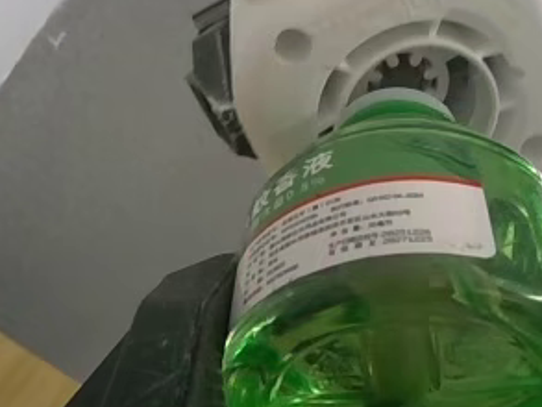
**If I'm looking through this camera, how far away is the surface at (x=32, y=215)?**
716 mm

**Which sits closer to the camera, the surface at (x=15, y=19) or the bottle located at (x=415, y=308), in this frame?**
the bottle located at (x=415, y=308)

**The surface at (x=363, y=291) is how far from the camera?**
70 mm

**Give me the difference in range between the surface at (x=311, y=6) and the surface at (x=348, y=132), the first being farther.**
23 mm

**How much distance separates the camera from the surface at (x=376, y=356)?**
77 mm

**Has the surface at (x=265, y=332) got more than 100 mm of space between it and the camera? Reply YES or NO.**
NO

